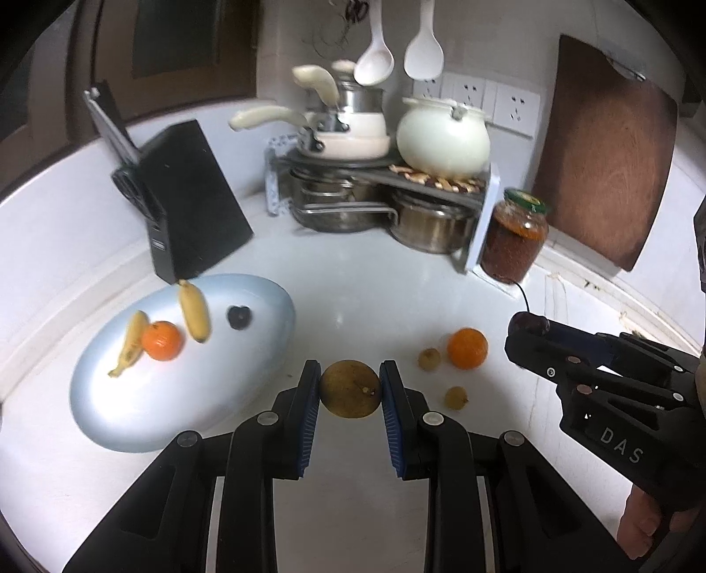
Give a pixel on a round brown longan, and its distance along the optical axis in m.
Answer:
(350, 389), 0.105 m

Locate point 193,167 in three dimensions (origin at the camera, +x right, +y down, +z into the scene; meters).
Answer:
(-0.208, -0.175, 0.285)

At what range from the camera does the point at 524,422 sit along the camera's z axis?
0.224 meters

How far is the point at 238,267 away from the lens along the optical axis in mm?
400

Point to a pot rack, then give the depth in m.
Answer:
[441,192], 0.349 m

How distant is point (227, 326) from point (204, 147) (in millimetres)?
243

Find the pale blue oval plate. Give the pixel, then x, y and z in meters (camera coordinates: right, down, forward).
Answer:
[247, 353], at (-0.110, 0.058, 0.275)

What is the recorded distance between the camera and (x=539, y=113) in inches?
12.13

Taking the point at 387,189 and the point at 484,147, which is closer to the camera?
the point at 484,147

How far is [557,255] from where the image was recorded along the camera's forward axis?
1.414 ft

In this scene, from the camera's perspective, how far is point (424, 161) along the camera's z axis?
1.214 ft

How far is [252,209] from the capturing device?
1.731ft

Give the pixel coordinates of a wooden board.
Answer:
(609, 150)

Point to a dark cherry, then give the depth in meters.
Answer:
(238, 316), 0.287 meters

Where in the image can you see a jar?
(514, 234)

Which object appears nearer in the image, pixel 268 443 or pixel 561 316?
pixel 268 443

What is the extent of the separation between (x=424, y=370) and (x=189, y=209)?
0.362 m

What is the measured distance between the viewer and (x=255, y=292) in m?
0.331

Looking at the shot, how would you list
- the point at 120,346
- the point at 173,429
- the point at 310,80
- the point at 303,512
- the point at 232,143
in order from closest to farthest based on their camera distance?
the point at 303,512 < the point at 173,429 < the point at 310,80 < the point at 120,346 < the point at 232,143

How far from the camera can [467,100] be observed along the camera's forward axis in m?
0.378

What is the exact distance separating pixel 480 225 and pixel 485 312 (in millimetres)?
123

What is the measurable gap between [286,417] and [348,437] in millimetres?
165

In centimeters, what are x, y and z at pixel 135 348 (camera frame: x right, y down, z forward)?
(-24.8, 5.7, 23.8)
